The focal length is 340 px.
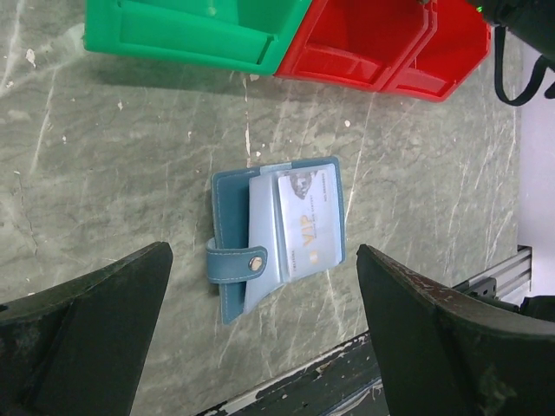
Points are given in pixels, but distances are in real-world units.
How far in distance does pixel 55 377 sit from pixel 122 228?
0.150 meters

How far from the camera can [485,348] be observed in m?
0.066

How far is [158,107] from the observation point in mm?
223

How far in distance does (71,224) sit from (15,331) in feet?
0.503

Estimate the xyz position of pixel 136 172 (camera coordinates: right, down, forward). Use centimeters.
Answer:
(-9.0, -2.4, 21.8)

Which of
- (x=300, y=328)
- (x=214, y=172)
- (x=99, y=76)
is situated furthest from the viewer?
(x=300, y=328)

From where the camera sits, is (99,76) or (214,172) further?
(214,172)

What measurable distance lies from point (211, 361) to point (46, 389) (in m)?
0.203

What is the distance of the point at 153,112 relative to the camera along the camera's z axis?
0.727 feet

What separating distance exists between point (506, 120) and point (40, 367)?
2.295ft

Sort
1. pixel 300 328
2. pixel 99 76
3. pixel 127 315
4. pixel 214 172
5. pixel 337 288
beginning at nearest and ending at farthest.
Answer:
pixel 127 315 < pixel 99 76 < pixel 214 172 < pixel 300 328 < pixel 337 288

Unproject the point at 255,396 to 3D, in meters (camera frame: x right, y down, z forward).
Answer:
(-0.018, 0.158, 0.285)

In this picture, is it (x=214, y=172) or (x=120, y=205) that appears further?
(x=214, y=172)

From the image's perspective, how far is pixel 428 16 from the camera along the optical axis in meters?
0.268

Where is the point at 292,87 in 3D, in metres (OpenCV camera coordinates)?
(0.014, -0.105, 0.290)

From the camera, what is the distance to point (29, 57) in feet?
0.592

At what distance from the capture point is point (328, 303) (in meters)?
0.333

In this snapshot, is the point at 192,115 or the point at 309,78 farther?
the point at 309,78

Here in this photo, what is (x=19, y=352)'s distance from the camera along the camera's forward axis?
64 millimetres

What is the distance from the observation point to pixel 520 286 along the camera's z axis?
2.170 ft

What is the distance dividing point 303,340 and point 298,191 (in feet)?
0.462

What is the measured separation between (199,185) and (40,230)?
0.325 ft

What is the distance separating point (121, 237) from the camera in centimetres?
21.5
